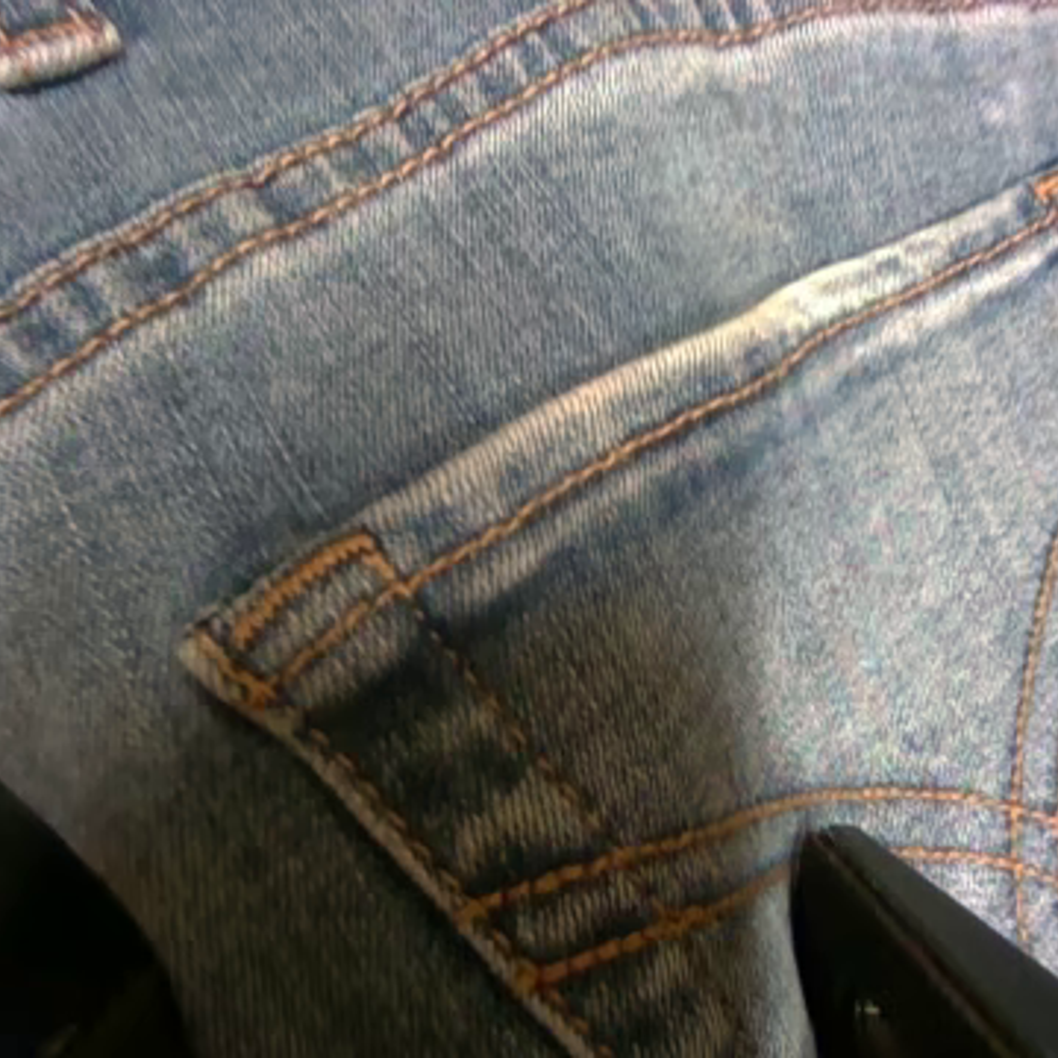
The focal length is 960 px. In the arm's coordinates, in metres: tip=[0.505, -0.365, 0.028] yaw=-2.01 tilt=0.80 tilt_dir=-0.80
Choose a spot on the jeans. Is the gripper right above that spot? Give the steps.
Jeans: at (601, 439)
Spot straight below the gripper: (536, 874)
Gap right in the image: about 0.004 m
Gap up in the image: about 0.044 m
Image right, in the arm's axes = (cos(yaw), sin(yaw)) = (cos(-2.01), sin(-2.01)) = (-0.425, -0.905)
Image up, in the arm's axes = (-sin(yaw), cos(yaw)) = (0.905, -0.425)
Move = gap right * image right + gap up * image up = 0.004 * (-0.425, -0.905) + 0.044 * (0.905, -0.425) = (0.038, -0.022) m
Goal = tip + move = (0.505, -0.365) + (0.038, -0.022) = (0.543, -0.387) m
Distance to move = sqrt(0.038^2 + (-0.022)^2) = 0.044 m
Lined up (within 0.02 m)? 0.044 >= 0.02, so no
